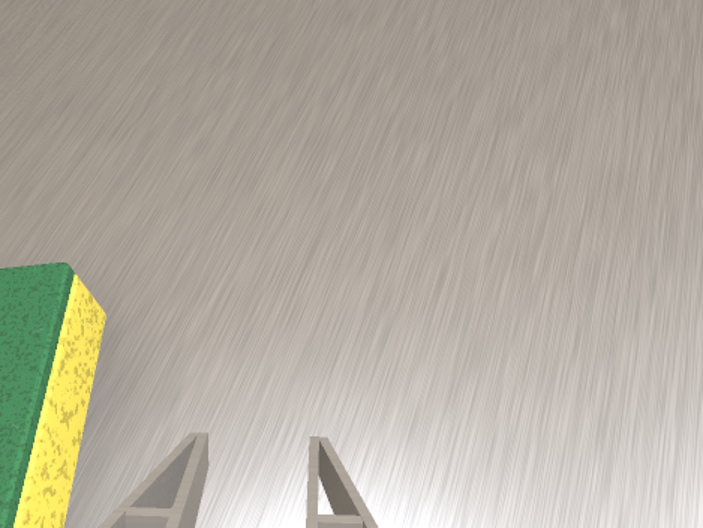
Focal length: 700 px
[request] Does the surface at (x=113, y=57) lie beyond 200 millimeters of the camera?
[reply] yep
[request] am i right that the surface at (x=108, y=503) is further from camera than the surface at (x=213, y=329)
[reply] nope
[request] Give the depth of the surface at (x=267, y=332) relative to the camera. In mm, please. Leave out the unit.
[reply] 240
[request] How far from the camera would you say the surface at (x=156, y=44) is? In mm, please. Leave out the unit.
[reply] 345
